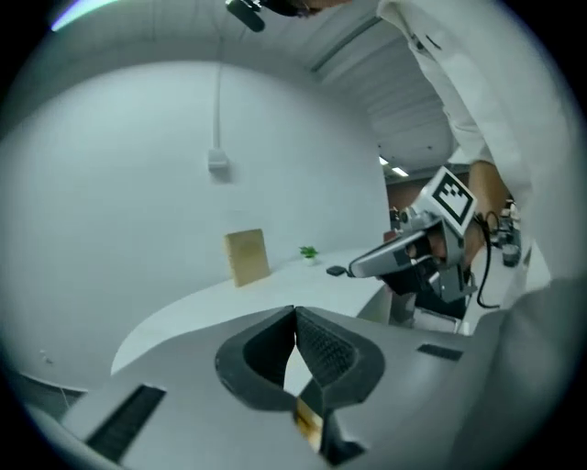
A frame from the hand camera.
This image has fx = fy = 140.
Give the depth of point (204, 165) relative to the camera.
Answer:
583 mm.
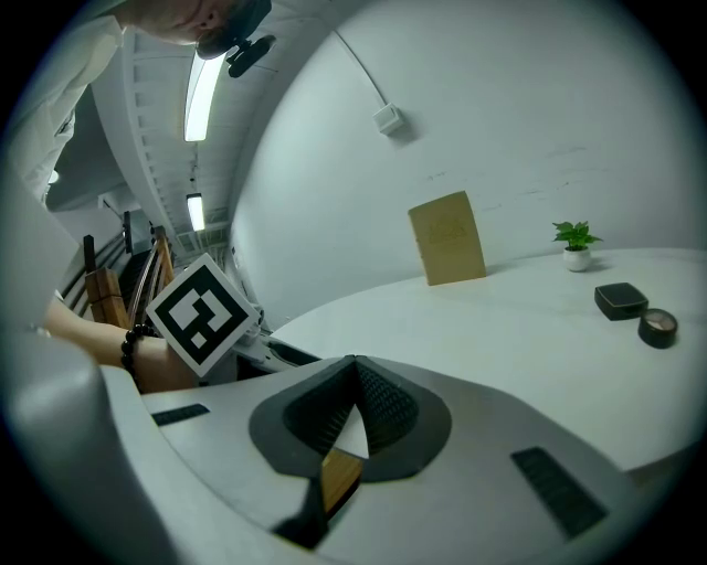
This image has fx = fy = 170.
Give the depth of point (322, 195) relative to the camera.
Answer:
881 mm.
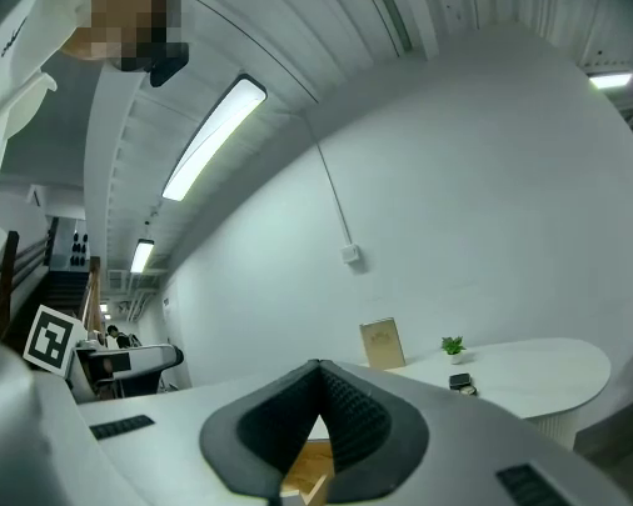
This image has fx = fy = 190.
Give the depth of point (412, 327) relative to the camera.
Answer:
836 mm.
